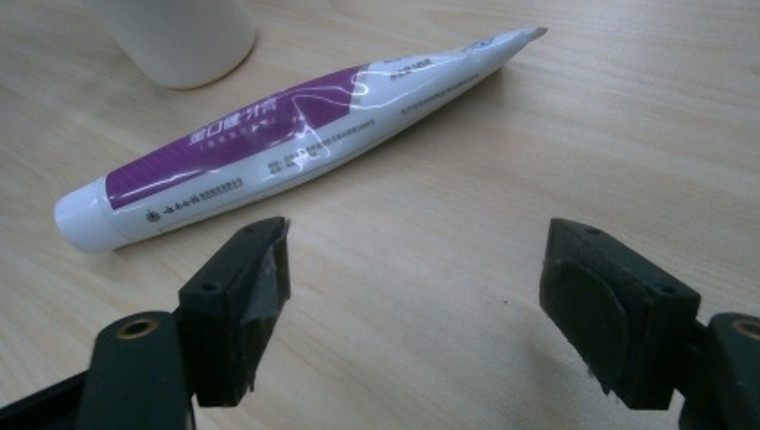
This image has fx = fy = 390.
Of the two upright gridlines in a rule-of-thirds overlay, which one, right or left, is more distant from the white cup?
right

In OpenGL-style texture coordinates with v = 0 at the bottom of the image, which has the smaller v, the white cup or the toothpaste tube?
the toothpaste tube

